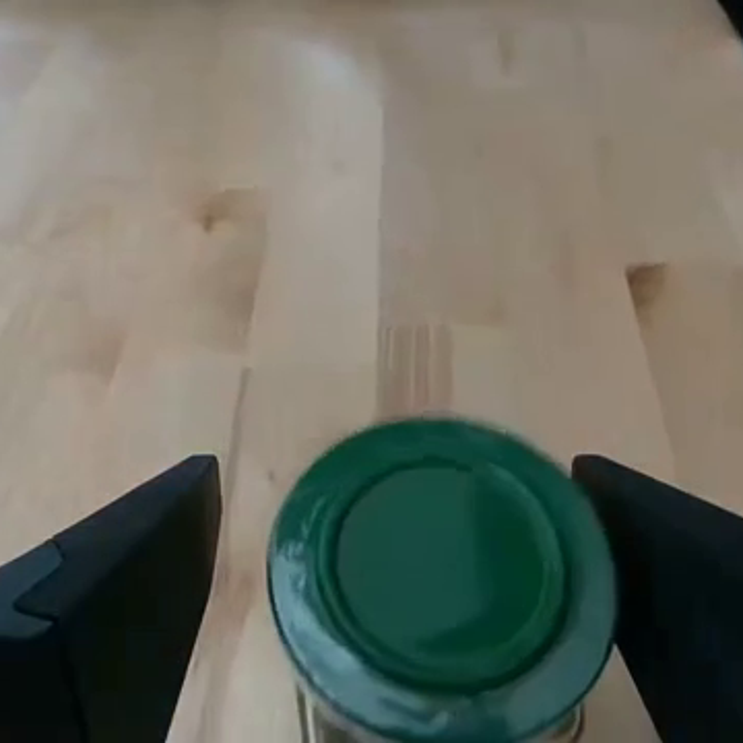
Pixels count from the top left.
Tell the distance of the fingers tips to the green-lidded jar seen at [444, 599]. 3.0 cm
